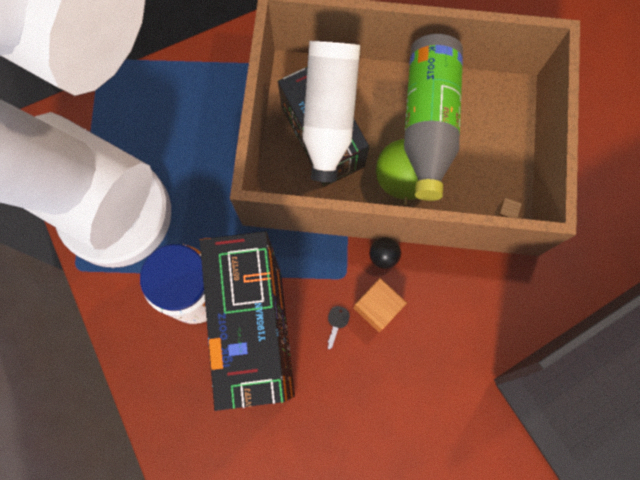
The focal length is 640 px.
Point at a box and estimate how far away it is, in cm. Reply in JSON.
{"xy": [245, 322], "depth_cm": 56.5}
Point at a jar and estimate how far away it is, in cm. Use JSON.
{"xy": [175, 282], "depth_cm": 67.3}
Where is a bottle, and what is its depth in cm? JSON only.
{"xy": [329, 105], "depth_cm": 68.7}
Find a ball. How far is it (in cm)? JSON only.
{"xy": [385, 252], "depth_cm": 77.0}
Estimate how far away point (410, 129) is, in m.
0.713
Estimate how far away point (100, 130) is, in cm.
84.6
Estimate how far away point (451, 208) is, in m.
0.819
